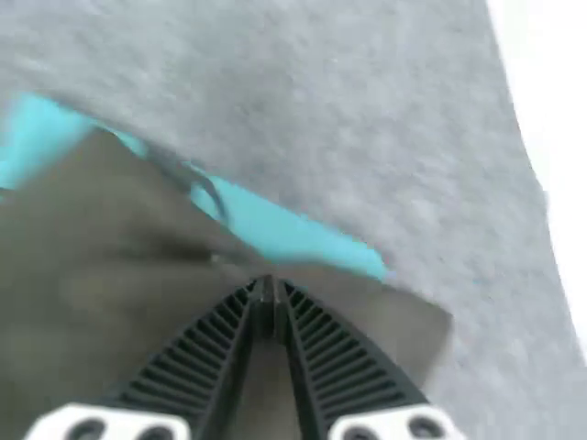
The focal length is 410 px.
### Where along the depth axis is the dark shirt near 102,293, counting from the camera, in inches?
5.0 inches

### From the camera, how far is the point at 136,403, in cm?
8.0 centimetres

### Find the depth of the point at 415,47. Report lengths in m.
0.255 metres

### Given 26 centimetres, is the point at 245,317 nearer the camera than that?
Yes

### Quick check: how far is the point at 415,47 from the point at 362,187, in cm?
10.5 centimetres

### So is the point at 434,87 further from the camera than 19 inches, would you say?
No

